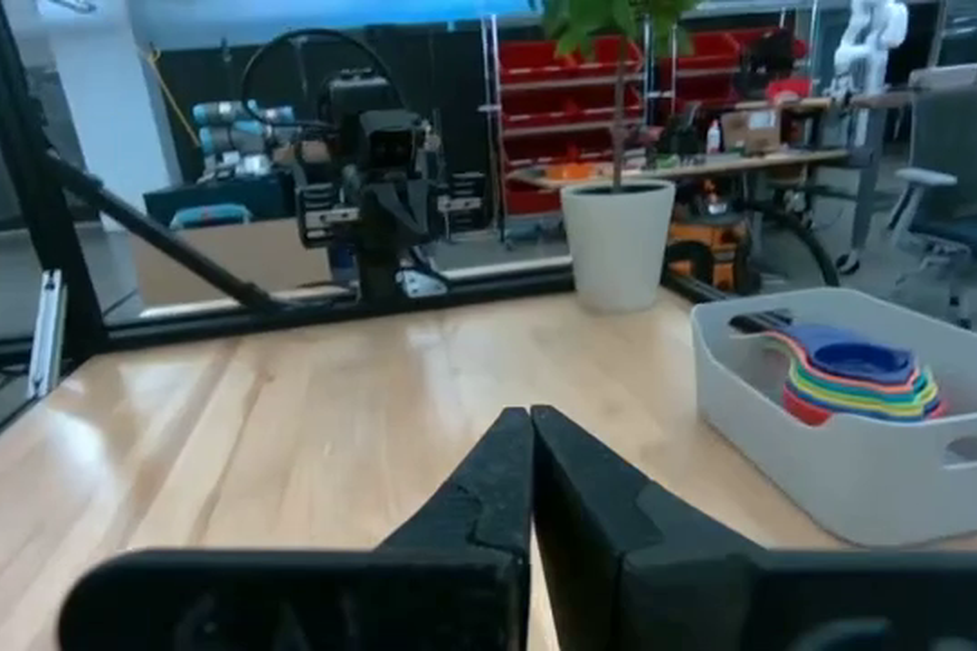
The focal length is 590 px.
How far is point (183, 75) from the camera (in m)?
3.915
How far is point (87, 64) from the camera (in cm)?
400.5
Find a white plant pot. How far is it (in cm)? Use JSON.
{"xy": [616, 223], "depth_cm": 63.8}
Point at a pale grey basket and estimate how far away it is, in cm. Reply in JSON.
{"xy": [896, 481], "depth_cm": 29.1}
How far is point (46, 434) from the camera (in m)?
0.519
